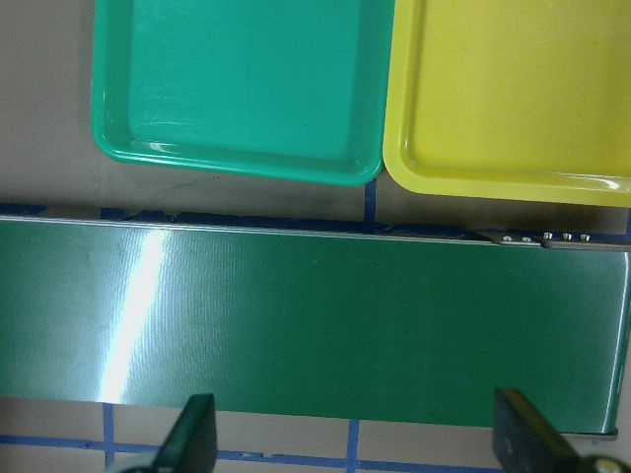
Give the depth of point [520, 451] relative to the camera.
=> About 12.6 cm.
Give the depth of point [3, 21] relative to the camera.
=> About 40.1 cm.
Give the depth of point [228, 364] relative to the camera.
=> About 36.5 cm.
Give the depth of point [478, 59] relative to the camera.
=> About 38.8 cm.
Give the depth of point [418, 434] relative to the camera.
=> About 44.7 cm.
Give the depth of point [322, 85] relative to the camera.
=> About 39.6 cm.
